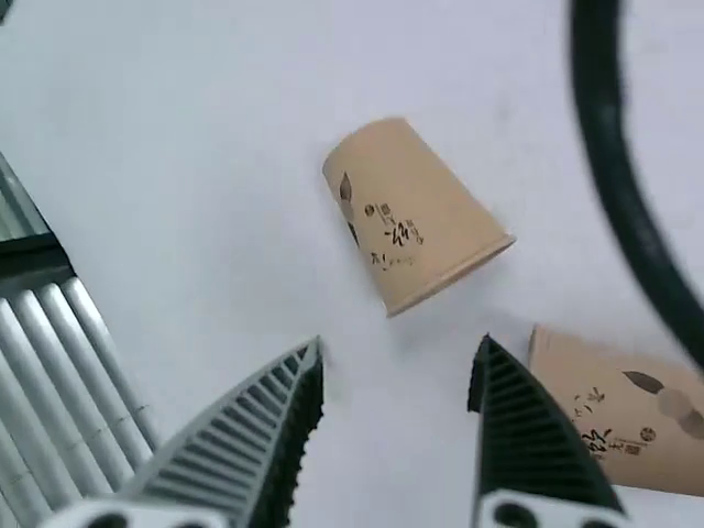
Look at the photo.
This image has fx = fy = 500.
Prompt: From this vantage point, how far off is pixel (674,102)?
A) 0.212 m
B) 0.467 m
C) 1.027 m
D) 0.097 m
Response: A

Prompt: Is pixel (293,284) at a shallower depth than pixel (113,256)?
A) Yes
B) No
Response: A

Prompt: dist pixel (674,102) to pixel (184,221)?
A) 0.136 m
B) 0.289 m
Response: B

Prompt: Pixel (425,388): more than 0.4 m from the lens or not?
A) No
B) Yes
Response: A

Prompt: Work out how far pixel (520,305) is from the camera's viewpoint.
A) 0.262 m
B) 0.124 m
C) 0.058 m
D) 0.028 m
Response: A

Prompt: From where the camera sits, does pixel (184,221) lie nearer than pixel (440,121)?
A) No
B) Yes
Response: A

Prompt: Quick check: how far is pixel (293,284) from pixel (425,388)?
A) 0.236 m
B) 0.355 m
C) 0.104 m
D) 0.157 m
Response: C

